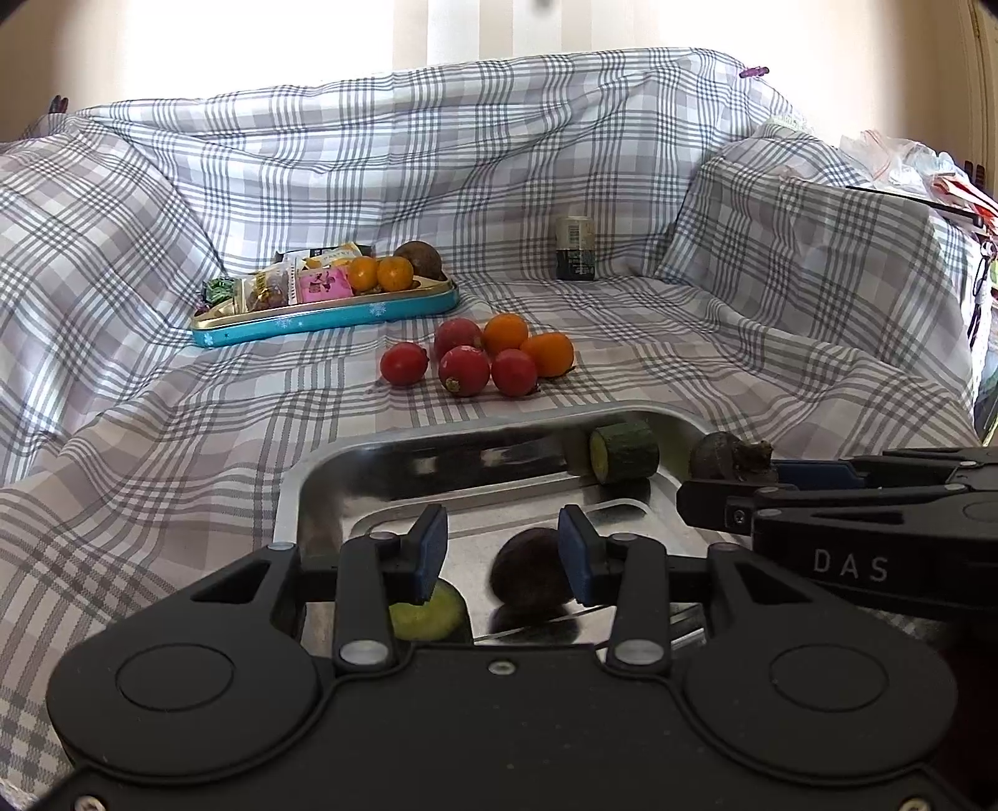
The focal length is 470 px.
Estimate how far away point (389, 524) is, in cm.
23.6
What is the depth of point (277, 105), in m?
0.469
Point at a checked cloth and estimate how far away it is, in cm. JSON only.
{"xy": [186, 406], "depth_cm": 30.3}
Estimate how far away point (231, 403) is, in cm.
30.5
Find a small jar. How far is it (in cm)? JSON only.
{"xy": [574, 249], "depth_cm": 61.7}
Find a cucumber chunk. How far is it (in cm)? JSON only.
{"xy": [624, 451], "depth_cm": 26.2}
